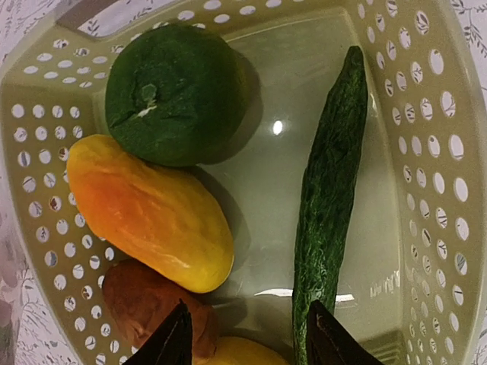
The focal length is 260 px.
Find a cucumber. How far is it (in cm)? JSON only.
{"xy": [332, 169], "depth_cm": 11.8}
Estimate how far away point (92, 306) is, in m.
0.13
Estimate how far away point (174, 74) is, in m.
0.10
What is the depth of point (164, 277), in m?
0.13
